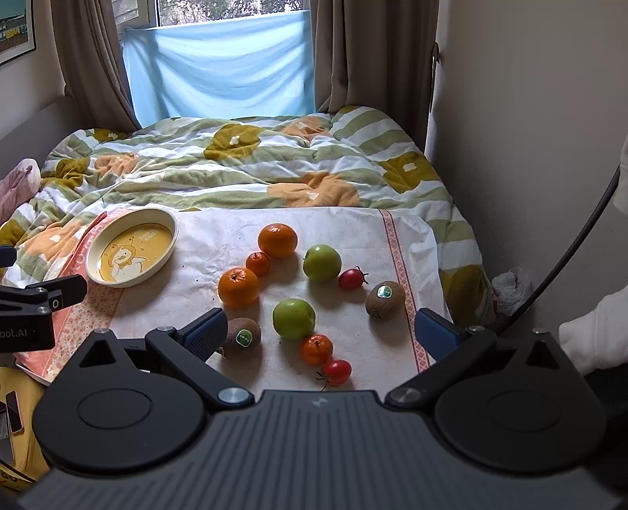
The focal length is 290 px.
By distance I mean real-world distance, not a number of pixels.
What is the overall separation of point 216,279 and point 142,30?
168.8cm

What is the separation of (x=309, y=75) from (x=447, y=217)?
3.861ft

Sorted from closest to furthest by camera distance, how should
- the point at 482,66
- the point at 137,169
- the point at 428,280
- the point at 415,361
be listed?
1. the point at 415,361
2. the point at 428,280
3. the point at 482,66
4. the point at 137,169

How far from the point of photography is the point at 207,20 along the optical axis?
46.91 inches

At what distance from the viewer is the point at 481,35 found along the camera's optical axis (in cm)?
77.2

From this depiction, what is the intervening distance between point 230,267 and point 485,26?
1168 mm

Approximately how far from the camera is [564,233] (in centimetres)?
55.7

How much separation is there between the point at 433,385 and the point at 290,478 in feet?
0.135

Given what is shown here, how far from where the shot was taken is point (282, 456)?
0.040 metres

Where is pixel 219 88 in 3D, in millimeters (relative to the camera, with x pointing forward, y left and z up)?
(1456, 563, 881)

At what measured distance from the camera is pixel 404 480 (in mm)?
34

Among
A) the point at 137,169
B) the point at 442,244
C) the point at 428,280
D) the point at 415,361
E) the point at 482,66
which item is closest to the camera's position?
the point at 415,361

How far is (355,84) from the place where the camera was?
1202mm

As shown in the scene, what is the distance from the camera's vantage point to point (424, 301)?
39.5 cm

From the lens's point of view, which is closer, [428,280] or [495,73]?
[428,280]

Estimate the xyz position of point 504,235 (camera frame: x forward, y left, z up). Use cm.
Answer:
(84.7, -63.4, 2.0)

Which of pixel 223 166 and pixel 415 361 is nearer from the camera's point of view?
pixel 415 361

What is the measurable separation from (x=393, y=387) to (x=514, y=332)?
27.50 inches

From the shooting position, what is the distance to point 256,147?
1.035 m

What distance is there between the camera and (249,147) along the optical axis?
104.6 centimetres

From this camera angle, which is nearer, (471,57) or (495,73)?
(495,73)

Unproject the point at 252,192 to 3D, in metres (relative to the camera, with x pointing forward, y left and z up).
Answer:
(0.888, 0.203, 0.152)

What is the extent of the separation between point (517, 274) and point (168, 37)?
78.13 inches
